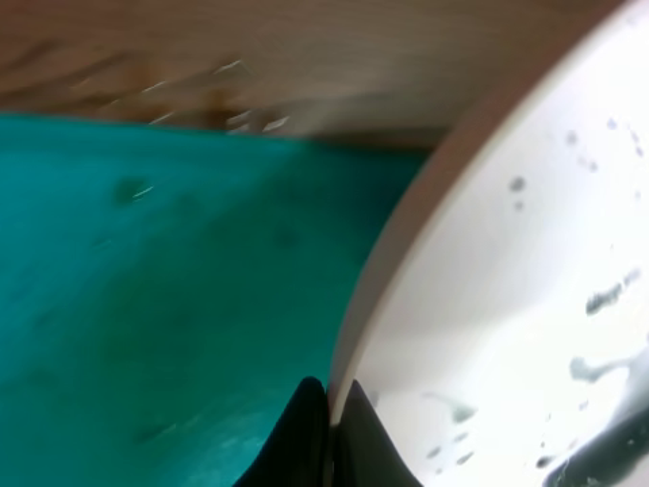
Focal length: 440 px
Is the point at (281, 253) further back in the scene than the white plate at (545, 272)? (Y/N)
Y
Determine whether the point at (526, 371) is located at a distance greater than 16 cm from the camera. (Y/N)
N
